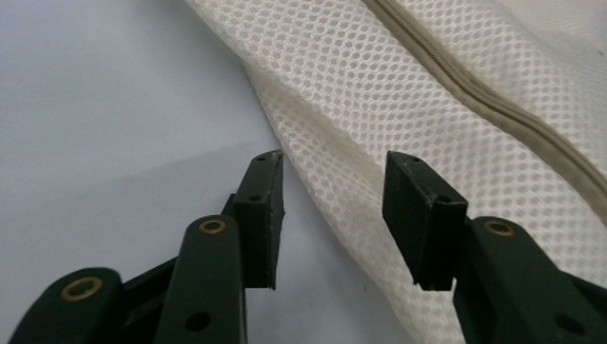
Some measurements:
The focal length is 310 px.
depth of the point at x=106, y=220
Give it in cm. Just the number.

10.1

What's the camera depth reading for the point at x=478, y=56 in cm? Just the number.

18.3

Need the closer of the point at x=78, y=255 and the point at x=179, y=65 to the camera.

point at x=78, y=255

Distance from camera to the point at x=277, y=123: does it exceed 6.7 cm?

Yes

